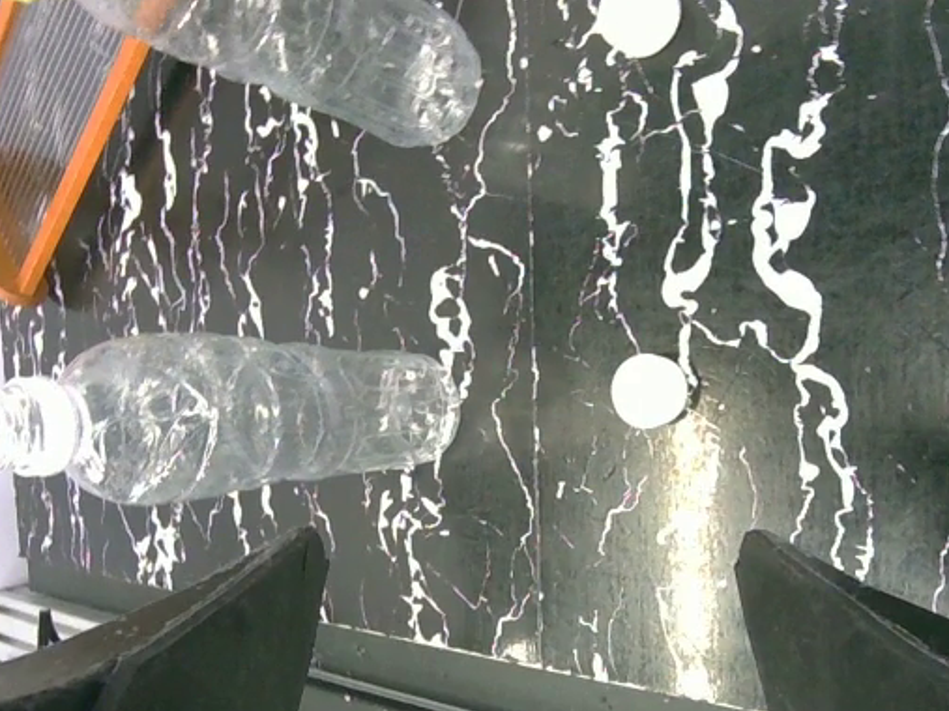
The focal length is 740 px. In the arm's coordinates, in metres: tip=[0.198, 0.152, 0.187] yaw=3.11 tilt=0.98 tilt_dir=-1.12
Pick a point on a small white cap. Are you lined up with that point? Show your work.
Small white cap: pixel (648, 391)
Spot straight below the gripper: (781, 481)
Error right in the image ≈ -0.056 m
Error up in the image ≈ 0.036 m
Image right, in the arm's axes = (cos(yaw), sin(yaw)) = (cos(3.11), sin(3.11)) = (-1.000, 0.032)
Image up, in the arm's axes = (-sin(yaw), cos(yaw)) = (-0.032, -1.000)
Move = error right × image right + error up × image up = -0.056 × (-1.000, 0.032) + 0.036 × (-0.032, -1.000) = (0.055, -0.038) m
Goal = tip + move = (0.198, 0.152) + (0.055, -0.038) = (0.253, 0.114) m
Length of the move = √(0.055² + (-0.038)²) = 0.067 m
Lined up (within 0.02 m)? 0.067 ≥ 0.02, so no
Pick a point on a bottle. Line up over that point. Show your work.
Bottle: pixel (154, 420)
Spot straight below the gripper: (781, 481)
Error right in the image ≈ -0.159 m
Error up in the image ≈ 0.026 m
Image right, in the arm's axes = (cos(yaw), sin(yaw)) = (cos(3.11), sin(3.11)) = (-1.000, 0.032)
Image up, in the arm's axes = (-sin(yaw), cos(yaw)) = (-0.032, -1.000)
Move = error right × image right + error up × image up = -0.159 × (-1.000, 0.032) + 0.026 × (-0.032, -1.000) = (0.158, -0.031) m
Goal = tip + move = (0.198, 0.152) + (0.158, -0.031) = (0.356, 0.121) m
Length of the move = √(0.158² + (-0.031)²) = 0.161 m
Lined up already (within 0.02 m)? 0.161 ≥ 0.02, so no
